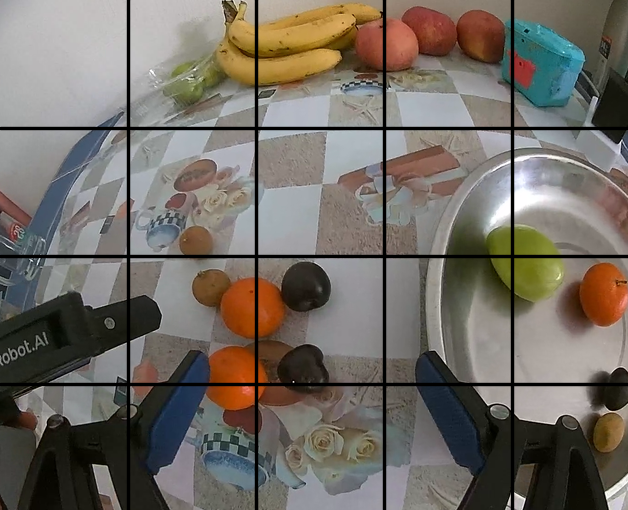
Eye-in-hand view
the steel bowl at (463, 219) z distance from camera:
14 centimetres
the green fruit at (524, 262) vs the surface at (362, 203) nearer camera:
the green fruit at (524, 262)
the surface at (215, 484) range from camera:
13 centimetres
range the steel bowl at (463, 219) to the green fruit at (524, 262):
4 centimetres
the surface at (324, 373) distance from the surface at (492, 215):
14 centimetres
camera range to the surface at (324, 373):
14 centimetres
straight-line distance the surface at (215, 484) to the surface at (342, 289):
15 centimetres
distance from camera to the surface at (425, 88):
24 centimetres
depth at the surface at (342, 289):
17 centimetres
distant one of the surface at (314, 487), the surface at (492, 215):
the surface at (492, 215)
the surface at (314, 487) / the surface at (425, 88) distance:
35 centimetres
